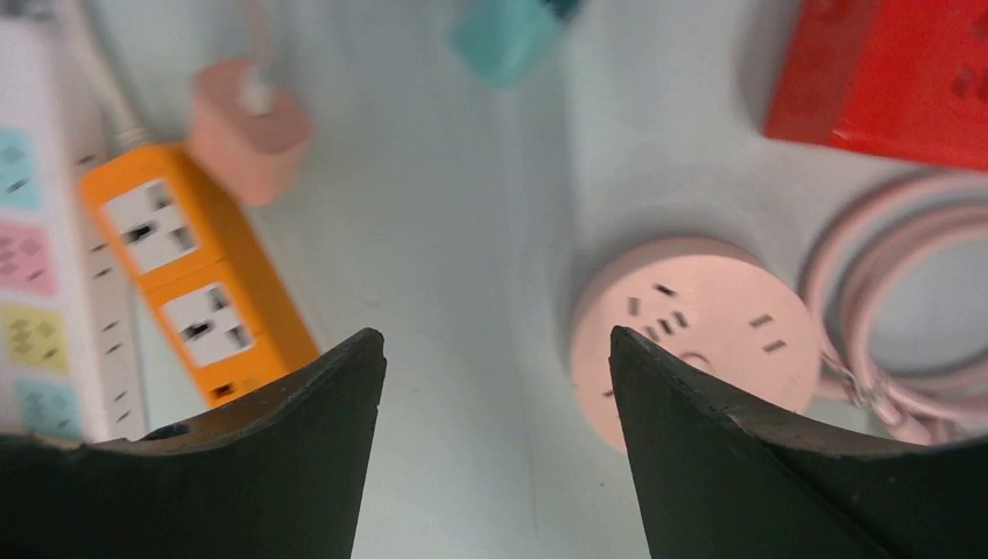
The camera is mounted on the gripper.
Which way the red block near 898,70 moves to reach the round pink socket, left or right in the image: left.
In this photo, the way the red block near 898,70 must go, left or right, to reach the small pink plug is left.
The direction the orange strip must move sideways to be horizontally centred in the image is right.
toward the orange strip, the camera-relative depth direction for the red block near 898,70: farther
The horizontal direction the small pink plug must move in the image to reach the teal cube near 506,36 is right.
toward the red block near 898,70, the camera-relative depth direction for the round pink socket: closer
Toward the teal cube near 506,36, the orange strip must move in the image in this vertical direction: up.
